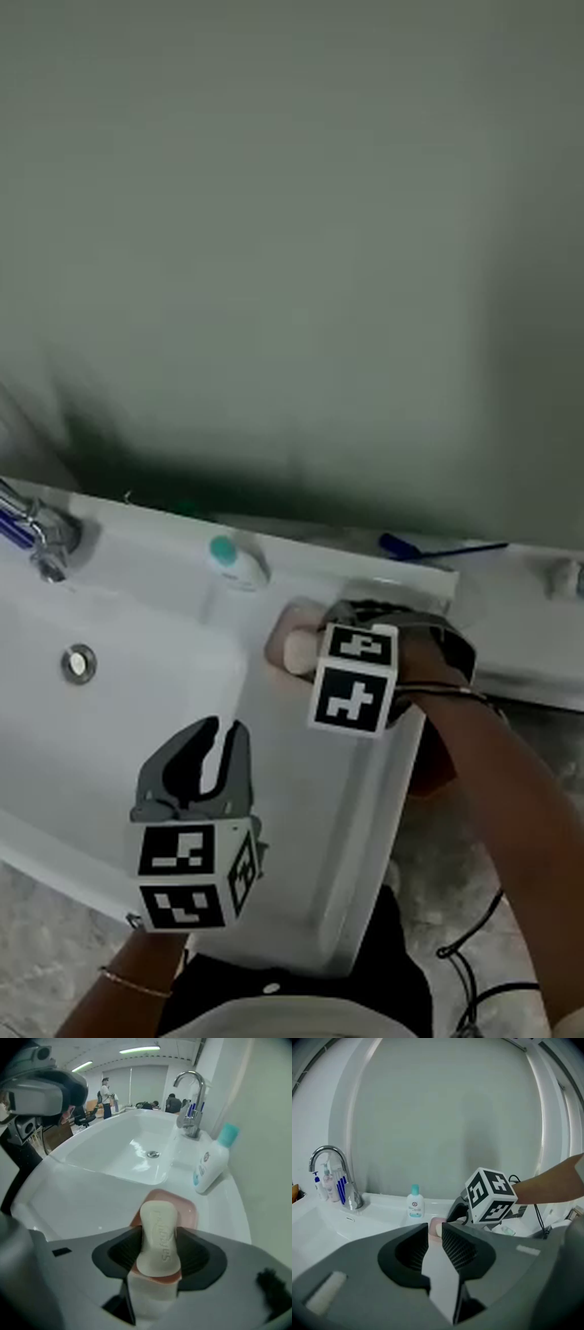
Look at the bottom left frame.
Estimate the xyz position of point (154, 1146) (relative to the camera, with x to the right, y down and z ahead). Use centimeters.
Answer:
(4.6, -22.9, 50.0)

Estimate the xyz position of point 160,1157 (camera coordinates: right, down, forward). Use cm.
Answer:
(7.4, -14.0, 43.7)

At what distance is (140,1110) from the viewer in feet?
2.085

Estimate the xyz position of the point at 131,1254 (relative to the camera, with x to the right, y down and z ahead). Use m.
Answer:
(-0.019, 0.078, 0.081)

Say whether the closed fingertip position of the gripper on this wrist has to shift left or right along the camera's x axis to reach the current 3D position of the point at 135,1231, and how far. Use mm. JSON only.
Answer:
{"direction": "left", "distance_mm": 25}

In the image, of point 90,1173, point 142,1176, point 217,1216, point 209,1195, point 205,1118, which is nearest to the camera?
point 217,1216

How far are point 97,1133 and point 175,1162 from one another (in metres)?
0.388

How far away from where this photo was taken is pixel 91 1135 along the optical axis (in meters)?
0.330

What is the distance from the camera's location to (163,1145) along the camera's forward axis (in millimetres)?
508

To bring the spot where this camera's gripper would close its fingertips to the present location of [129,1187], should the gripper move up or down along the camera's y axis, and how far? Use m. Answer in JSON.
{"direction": "up", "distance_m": 0.048}

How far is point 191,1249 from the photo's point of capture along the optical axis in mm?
66

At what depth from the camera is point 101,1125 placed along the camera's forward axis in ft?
1.218

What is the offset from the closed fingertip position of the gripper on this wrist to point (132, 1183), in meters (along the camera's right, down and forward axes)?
(-0.036, -0.054, 0.061)

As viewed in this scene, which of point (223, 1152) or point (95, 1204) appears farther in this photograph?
point (95, 1204)

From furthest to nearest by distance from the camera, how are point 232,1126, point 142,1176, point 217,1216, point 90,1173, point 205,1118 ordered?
point 205,1118
point 142,1176
point 90,1173
point 217,1216
point 232,1126

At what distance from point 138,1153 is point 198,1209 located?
41.1 cm

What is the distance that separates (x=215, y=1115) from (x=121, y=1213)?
0.705 meters

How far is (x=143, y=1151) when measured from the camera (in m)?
0.468

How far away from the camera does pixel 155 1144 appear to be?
516 millimetres

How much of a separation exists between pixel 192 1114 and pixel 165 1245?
38.8 cm

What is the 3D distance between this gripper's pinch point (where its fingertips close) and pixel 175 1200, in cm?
5.7

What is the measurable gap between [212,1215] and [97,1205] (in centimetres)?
19.5

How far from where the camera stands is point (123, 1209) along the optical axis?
136 mm

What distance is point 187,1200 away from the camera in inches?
5.24

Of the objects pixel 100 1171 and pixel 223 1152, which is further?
pixel 100 1171

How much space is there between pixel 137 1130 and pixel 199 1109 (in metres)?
0.459
